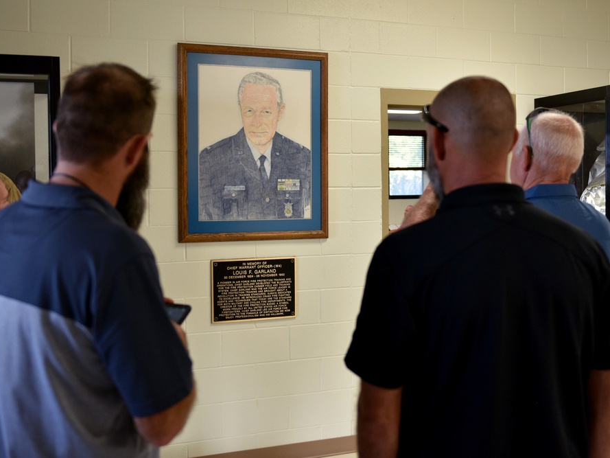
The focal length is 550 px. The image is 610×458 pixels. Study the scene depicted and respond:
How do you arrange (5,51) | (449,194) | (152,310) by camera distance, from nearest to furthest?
(152,310), (449,194), (5,51)

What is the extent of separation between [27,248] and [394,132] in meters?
7.14

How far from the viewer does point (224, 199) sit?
3288 mm

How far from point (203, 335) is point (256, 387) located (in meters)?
0.47

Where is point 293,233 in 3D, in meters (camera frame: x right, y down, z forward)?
(-0.07, 0.03, 3.41)

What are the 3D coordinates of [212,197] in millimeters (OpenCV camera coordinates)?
(-553, -188, 3261)

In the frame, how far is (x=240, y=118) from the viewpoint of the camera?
3302 millimetres

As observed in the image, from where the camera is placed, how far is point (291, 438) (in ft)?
11.3

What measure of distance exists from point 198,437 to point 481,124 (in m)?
2.70

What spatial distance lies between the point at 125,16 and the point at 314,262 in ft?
5.97

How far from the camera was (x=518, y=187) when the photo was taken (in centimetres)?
131

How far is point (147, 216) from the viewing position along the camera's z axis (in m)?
3.16

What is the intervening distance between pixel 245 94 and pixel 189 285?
120 cm

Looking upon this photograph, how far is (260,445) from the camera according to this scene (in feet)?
11.1

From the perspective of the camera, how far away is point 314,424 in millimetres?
3502

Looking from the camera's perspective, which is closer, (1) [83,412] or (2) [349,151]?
(1) [83,412]

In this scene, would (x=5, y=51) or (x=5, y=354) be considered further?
(x=5, y=51)

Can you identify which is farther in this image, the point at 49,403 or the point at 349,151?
the point at 349,151

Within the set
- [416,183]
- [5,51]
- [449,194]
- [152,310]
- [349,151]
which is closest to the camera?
[152,310]

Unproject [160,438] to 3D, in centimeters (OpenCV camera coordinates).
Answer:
(-31, 44, 115)

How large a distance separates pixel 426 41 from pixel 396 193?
4108 mm

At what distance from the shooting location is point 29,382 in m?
1.11

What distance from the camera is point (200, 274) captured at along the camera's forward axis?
3266 mm
